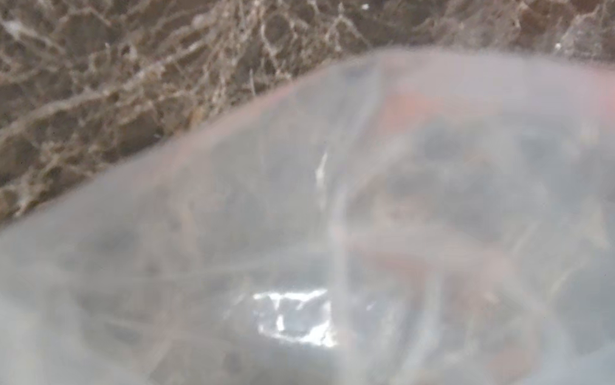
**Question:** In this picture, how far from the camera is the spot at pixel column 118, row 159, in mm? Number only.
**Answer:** 95

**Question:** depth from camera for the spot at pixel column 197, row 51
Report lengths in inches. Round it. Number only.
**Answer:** 4

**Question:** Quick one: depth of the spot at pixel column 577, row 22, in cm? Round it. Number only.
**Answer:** 17

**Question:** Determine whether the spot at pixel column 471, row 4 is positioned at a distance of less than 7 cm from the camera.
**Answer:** No.

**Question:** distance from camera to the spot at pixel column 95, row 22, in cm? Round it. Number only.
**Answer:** 10

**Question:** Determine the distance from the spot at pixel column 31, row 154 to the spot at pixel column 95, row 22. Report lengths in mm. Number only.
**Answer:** 33

